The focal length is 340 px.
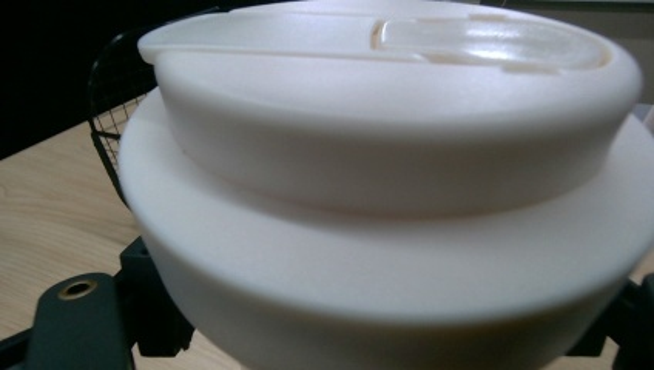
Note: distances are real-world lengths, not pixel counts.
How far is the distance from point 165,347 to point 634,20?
5.660ft

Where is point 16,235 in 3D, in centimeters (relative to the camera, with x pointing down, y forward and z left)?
(4.9, 32.2, 30.0)

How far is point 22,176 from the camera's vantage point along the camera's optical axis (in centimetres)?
40.5

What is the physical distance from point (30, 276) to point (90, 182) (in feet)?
0.457

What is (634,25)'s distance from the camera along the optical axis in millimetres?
1211

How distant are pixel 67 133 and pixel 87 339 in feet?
1.879

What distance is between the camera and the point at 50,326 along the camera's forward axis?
62mm

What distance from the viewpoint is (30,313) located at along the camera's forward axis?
253 mm

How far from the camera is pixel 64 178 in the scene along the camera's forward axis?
401mm

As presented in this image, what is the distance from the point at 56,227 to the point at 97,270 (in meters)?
0.092

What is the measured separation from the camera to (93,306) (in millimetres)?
68

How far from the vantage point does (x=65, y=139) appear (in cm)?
48.2

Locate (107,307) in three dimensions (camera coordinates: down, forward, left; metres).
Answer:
(0.025, 0.067, 0.044)

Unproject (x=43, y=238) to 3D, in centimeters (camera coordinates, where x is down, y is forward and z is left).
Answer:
(5.1, 31.7, 27.0)

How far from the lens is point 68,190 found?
38.1 centimetres

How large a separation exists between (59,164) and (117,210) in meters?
0.157

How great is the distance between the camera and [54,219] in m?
0.339
